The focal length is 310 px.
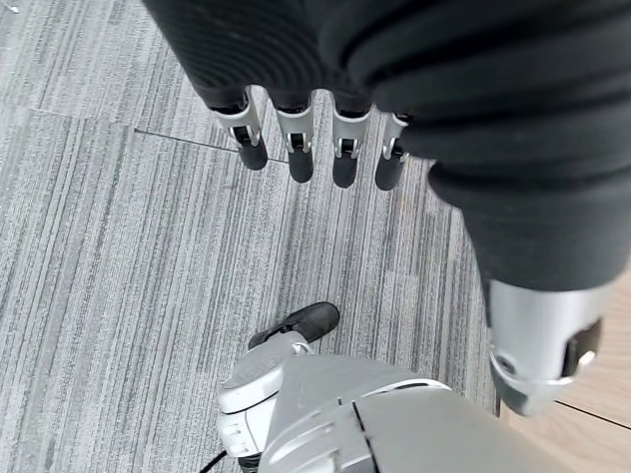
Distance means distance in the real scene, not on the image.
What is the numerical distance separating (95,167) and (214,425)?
540mm

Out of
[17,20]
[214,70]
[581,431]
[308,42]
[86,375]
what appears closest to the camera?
[308,42]

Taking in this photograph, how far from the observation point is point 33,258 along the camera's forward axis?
576mm

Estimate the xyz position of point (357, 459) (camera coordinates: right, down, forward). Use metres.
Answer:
(0.013, 0.071, 0.095)

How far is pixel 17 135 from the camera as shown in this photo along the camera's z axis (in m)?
0.611

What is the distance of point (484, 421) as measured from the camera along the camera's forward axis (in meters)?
0.102

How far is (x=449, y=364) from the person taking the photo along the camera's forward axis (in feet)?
2.084

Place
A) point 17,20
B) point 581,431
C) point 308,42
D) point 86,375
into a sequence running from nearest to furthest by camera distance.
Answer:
point 308,42 → point 581,431 → point 86,375 → point 17,20

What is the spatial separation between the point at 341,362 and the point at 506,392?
0.121 meters

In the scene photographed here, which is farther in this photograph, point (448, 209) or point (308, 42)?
point (448, 209)

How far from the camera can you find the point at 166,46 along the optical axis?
2.234 feet

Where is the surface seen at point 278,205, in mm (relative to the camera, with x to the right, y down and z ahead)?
(-78, -65, 653)

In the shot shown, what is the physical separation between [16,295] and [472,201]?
76.4 centimetres

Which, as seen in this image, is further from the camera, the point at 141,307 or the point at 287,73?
the point at 141,307

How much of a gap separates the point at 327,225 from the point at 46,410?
608 millimetres

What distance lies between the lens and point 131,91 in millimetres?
655

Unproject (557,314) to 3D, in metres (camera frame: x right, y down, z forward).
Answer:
(0.050, 0.016, 0.062)

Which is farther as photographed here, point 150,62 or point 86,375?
point 150,62

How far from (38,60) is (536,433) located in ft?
3.937

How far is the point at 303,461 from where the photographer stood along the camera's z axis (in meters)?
0.107

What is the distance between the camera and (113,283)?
58.6 cm

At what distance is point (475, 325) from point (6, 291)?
90.9 cm

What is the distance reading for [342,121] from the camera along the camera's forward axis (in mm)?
143
